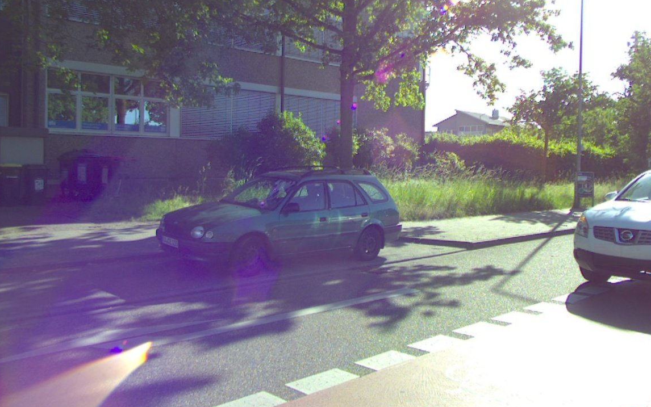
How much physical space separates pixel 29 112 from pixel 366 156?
13.9 metres

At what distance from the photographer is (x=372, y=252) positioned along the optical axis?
950 centimetres

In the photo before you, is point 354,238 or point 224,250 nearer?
point 224,250

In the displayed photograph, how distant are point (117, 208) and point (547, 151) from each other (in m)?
19.2

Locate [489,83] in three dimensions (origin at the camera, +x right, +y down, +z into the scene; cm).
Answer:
(550, -391, 1913)

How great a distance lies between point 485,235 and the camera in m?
11.9

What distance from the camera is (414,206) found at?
15.5 meters

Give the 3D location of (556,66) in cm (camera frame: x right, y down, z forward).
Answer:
(981, -563, 2441)

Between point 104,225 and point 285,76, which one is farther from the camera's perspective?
point 285,76

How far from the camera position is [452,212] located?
16006mm

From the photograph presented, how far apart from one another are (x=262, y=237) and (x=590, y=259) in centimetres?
430

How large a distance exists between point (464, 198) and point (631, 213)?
33.7ft

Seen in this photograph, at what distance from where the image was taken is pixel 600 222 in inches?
296

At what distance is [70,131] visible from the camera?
18641mm

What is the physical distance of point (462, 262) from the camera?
934 centimetres

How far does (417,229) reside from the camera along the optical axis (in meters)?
12.4

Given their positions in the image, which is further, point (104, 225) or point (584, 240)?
point (104, 225)

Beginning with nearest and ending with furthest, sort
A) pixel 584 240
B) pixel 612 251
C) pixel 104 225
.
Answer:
pixel 612 251 < pixel 584 240 < pixel 104 225

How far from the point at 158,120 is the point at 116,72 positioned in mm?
2766

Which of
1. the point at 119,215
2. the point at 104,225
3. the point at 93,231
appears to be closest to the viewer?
the point at 93,231

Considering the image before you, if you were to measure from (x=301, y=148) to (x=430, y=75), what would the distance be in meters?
17.9

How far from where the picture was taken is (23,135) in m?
14.6

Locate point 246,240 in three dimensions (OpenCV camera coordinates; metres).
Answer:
(-1.07, 0.48, 7.64)
